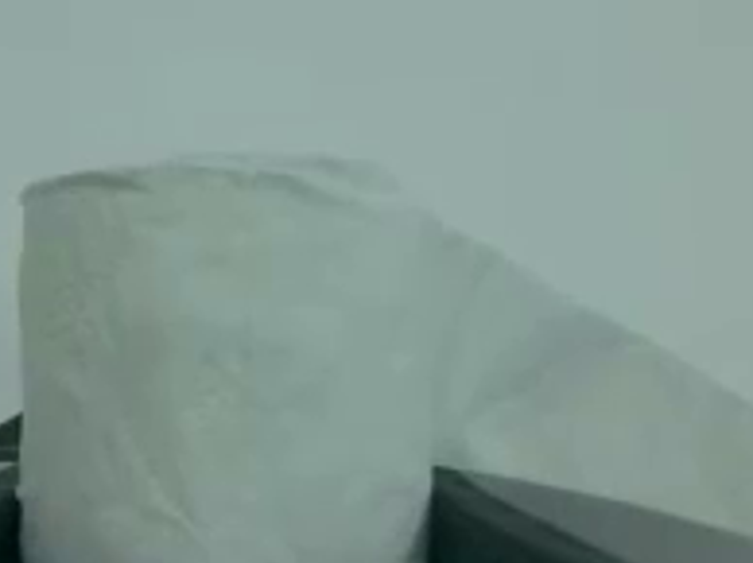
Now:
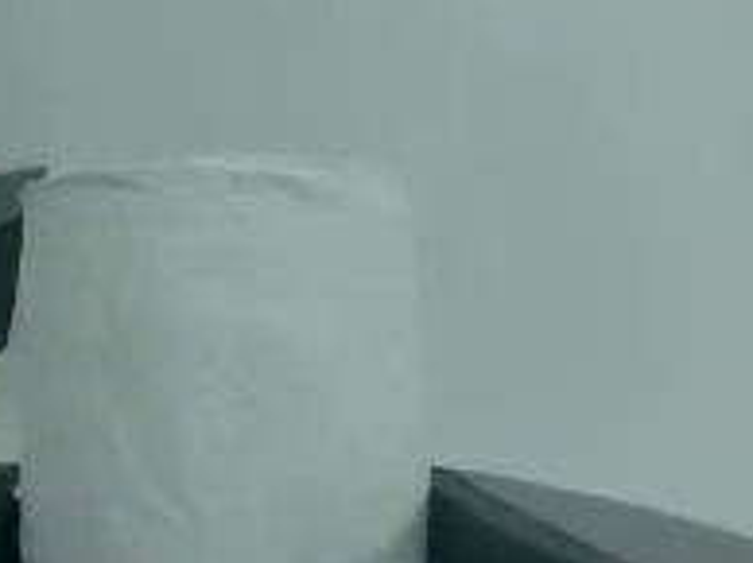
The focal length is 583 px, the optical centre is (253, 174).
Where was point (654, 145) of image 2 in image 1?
out of view
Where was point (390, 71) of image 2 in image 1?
[579, 231]
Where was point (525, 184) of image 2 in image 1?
[705, 276]
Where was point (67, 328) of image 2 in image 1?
moved
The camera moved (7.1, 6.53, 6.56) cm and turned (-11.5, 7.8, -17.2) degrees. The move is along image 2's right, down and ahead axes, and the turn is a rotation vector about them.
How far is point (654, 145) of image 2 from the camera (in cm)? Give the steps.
Same point in image 1: out of view, so can't triangulate
Estimated depth ≈ 29.7 cm
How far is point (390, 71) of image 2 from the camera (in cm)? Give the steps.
Same point in image 1: (579, 231)
Lens distortion: too large to triangulate
Estimated depth ≈ 27.6 cm
